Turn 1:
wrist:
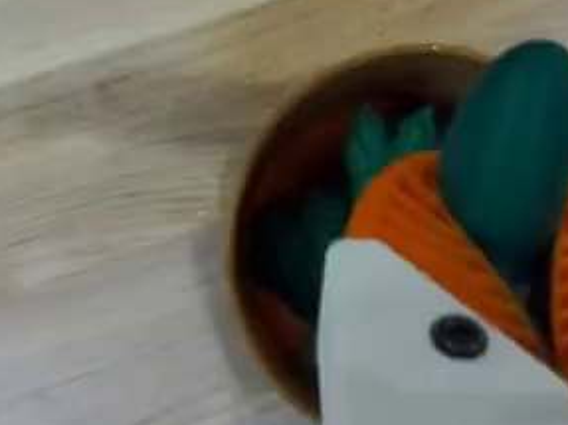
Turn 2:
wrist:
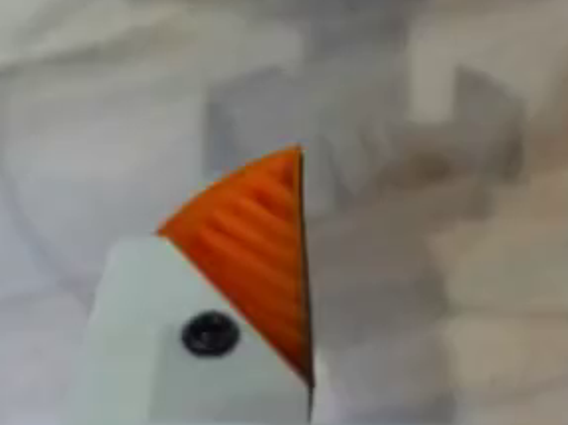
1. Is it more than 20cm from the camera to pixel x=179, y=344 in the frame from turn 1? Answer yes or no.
Yes.
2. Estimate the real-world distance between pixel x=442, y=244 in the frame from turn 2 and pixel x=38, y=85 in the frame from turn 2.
The distance from pixel x=442, y=244 in the frame from turn 2 to pixel x=38, y=85 in the frame from turn 2 is 25.4cm.
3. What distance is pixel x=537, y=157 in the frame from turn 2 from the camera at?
Looking through the camera, pixel x=537, y=157 in the frame from turn 2 is about 42.6cm away.
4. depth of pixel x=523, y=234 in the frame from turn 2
The camera is separated from pixel x=523, y=234 in the frame from turn 2 by 43.1cm.
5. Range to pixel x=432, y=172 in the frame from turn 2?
The distance from the camera to pixel x=432, y=172 in the frame from turn 2 comes out to 42.6cm.
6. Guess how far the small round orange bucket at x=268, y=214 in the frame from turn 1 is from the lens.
The small round orange bucket at x=268, y=214 in the frame from turn 1 is at a depth of 30.2cm.
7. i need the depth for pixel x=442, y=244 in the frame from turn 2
The camera sees pixel x=442, y=244 in the frame from turn 2 at a depth of 43.2cm.
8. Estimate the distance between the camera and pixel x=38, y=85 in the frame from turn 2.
The camera depth at pixel x=38, y=85 in the frame from turn 2 is 41.6cm.
